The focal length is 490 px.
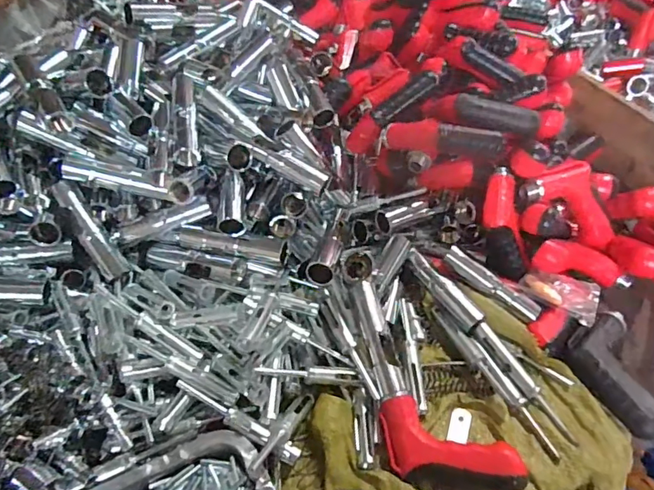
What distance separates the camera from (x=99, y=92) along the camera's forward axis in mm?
526

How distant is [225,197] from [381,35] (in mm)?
354

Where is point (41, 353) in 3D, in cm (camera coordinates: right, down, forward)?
(-27.0, 10.3, 46.4)

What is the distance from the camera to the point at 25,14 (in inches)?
49.07

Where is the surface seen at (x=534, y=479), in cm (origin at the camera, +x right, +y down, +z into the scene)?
(18.9, 21.4, 43.9)

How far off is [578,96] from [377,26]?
34.8 cm

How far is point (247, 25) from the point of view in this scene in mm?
700

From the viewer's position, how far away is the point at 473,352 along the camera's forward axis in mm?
505

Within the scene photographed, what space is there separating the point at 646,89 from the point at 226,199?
2.379ft

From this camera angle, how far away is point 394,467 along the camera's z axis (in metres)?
0.43

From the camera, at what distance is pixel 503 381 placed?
49.7 cm

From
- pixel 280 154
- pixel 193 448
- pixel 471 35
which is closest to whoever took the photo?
pixel 193 448

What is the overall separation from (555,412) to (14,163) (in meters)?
0.61

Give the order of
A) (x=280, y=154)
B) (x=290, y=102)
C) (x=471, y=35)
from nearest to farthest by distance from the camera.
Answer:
(x=280, y=154)
(x=290, y=102)
(x=471, y=35)

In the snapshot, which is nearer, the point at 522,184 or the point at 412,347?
the point at 412,347

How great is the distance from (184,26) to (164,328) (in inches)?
16.99

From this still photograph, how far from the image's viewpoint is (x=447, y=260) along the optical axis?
0.56 metres

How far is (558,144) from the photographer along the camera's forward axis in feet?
2.04

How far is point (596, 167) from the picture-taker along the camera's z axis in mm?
757

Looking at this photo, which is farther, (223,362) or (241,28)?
(241,28)

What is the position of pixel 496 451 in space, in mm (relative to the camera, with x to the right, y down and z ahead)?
(149, 182, 424)

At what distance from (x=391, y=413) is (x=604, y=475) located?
217 mm

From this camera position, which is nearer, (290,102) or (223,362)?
(223,362)
